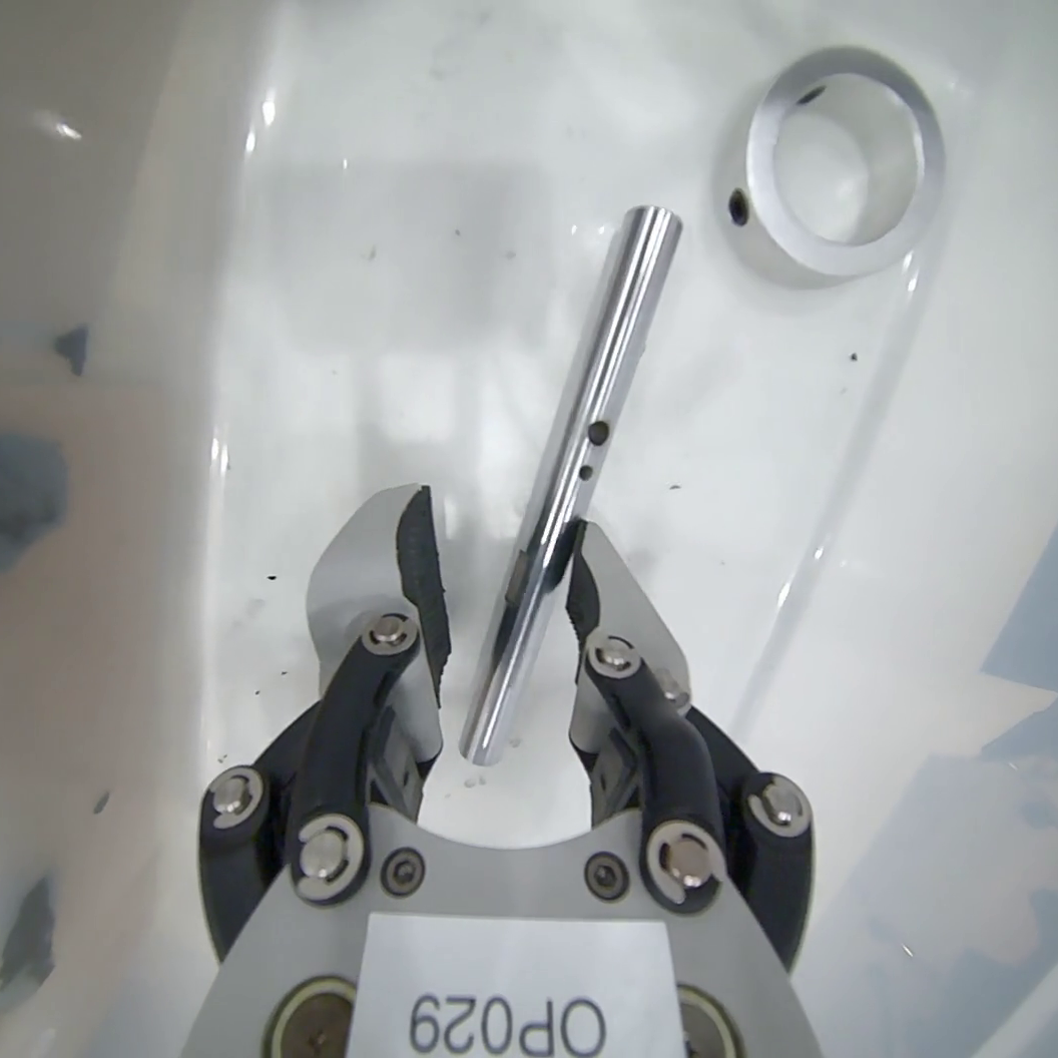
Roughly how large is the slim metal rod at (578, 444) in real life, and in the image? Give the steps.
Actual span ≈ 15.4 cm
Endpoints: (474, 761), (657, 208)
Span in pixels = √((657 - 474)² + (761 - 208)²) = 582 px
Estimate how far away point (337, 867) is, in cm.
5.7
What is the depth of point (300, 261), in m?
0.112
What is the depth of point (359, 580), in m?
0.102
